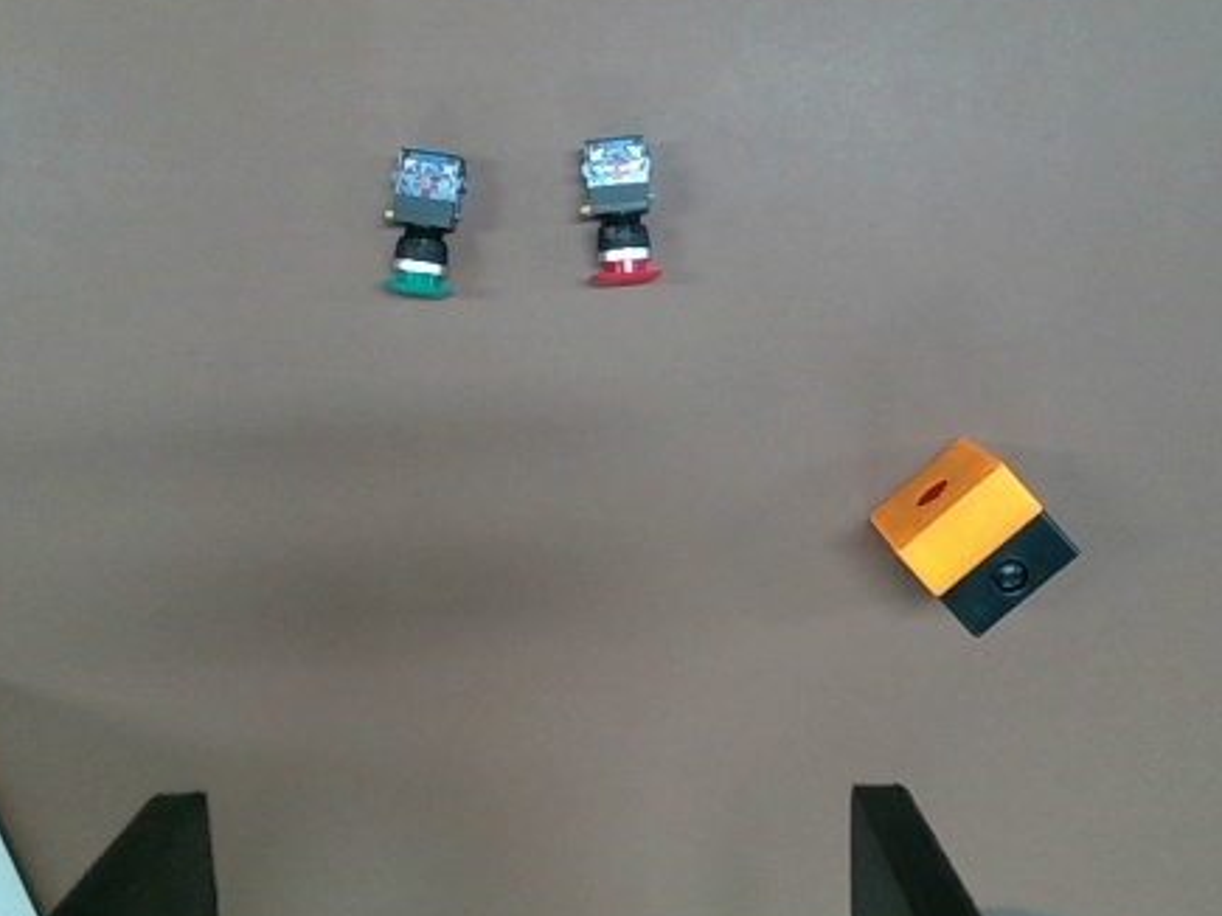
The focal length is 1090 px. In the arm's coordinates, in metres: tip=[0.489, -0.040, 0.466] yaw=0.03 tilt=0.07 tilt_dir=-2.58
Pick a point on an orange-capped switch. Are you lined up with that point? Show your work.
Orange-capped switch: pixel (970, 532)
Spot straight below the gripper: (626, 391)
Error right in the picture ≈ 0.180 m
Error up in the picture ≈ -0.066 m
Picture right, in the arm's axes = (cos(yaw), sin(yaw)) = (cos(0.03), sin(0.03)) = (1.000, 0.030)
Picture up, in the arm's axes = (-sin(yaw), cos(yaw)) = (-0.030, 1.000)
Move = error right * picture right + error up * picture up = 0.180 * (1.000, 0.030) + (-0.066) * (-0.030, 1.000) = (0.182, -0.061) m
Target = tip + move = (0.489, -0.040) + (0.182, -0.061) = (0.671, -0.101) m
Distance to move = sqrt(0.182^2 + (-0.061)^2) = 0.192 m
Lined up (within 0.02 m)? 0.192 >= 0.02, so no
